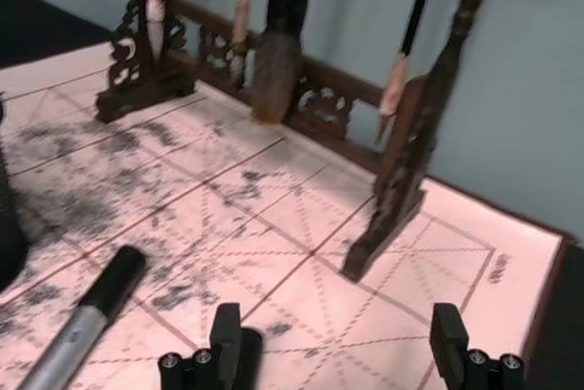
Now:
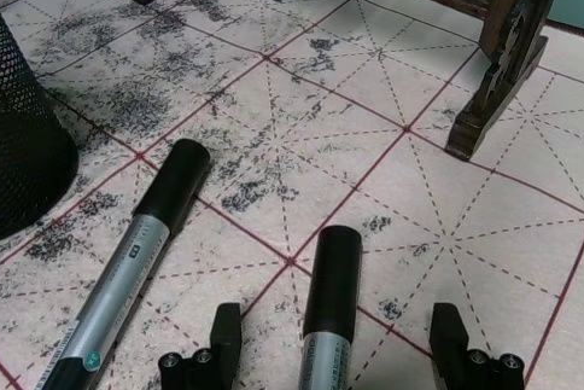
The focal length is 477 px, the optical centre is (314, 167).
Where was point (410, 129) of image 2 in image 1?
[315, 253]
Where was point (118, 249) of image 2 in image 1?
[60, 334]
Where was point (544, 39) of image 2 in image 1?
[424, 192]
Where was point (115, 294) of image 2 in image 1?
[52, 372]
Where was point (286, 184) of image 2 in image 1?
[208, 290]
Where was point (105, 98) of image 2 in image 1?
[60, 202]
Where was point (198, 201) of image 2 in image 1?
[131, 299]
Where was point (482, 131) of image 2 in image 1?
[368, 260]
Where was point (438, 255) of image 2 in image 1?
[325, 358]
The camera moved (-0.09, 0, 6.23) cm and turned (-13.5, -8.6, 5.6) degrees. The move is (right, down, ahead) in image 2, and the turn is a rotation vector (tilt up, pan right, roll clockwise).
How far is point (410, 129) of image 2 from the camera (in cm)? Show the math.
Same point in image 1: (315, 253)
Lens distortion: small
Corrected for the turn = (315, 253) rotated by (13.5, 8.6, -5.6) degrees = (390, 136)
Shift in x = 390 - 410 = -20 px
Pixels from centre = 390 - 314 = 76 px
Depth = (focal length * move right - pixels from centre * move ahead) / shift = (477 * (-0.09) - 76 * 6.23) / (-20) = (-42.93 - 473.48) / (-20) = -516.41 / (-20) = 25.8 cm
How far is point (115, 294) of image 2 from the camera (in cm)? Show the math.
Same point in image 1: (52, 372)
Lens distortion: small
Corrected for the turn = (52, 372) rotated by (13.5, 8.6, -5.6) degrees = (166, 258)
Shift in x = 166 - 115 = 51 px
Pixels from centre = 166 - 314 = -148 px
Depth = (focal length * move right - pixels from centre * move ahead) / shift = (477 * (-0.09) - (-148) * 6.23) / 51 = (-42.93 - (-922.04)) / 51 = 879.11 / 51 = 17.2 cm
